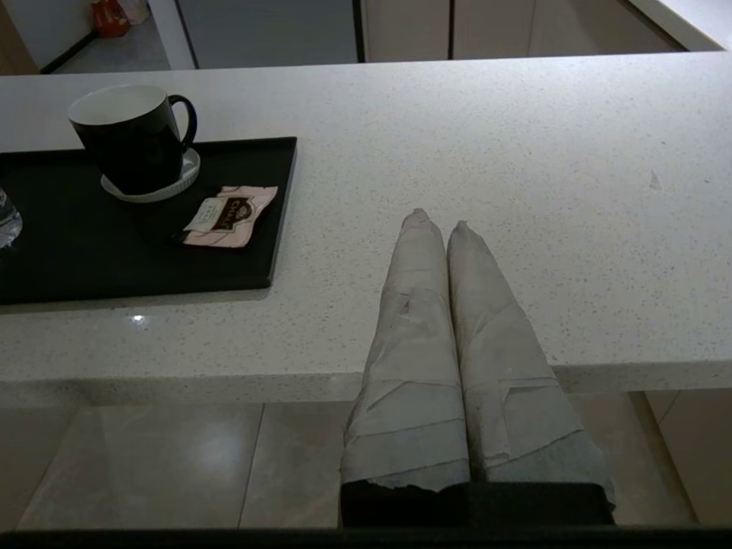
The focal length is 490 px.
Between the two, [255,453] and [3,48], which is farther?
[3,48]

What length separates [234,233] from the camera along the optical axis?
0.478 metres

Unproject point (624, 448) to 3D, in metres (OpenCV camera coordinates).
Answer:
(0.608, 0.410, 1.103)

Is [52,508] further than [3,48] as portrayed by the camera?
No

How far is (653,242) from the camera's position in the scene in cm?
43.5

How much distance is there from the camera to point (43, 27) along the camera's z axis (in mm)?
3302

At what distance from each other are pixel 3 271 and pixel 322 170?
31.5cm

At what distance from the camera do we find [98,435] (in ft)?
4.324

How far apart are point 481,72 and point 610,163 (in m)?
0.271

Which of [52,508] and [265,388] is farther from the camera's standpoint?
[52,508]

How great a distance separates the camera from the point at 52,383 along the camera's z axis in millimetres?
385

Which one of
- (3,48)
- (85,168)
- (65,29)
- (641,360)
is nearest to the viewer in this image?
(641,360)

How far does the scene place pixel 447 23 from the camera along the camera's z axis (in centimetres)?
177.8

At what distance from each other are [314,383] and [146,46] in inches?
158.24

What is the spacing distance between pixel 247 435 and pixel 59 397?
3.082 ft

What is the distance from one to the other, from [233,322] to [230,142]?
0.894 feet

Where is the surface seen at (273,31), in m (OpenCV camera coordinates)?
(-0.315, -0.839, 1.720)

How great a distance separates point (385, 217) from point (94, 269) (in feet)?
0.890

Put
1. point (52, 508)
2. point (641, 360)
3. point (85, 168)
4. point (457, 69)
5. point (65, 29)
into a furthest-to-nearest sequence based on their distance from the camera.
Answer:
point (65, 29), point (52, 508), point (457, 69), point (85, 168), point (641, 360)

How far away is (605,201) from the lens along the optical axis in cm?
48.2

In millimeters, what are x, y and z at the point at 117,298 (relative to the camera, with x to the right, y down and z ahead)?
(-213, 21, 439)

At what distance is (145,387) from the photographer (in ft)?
1.254

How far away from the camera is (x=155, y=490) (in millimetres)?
1203
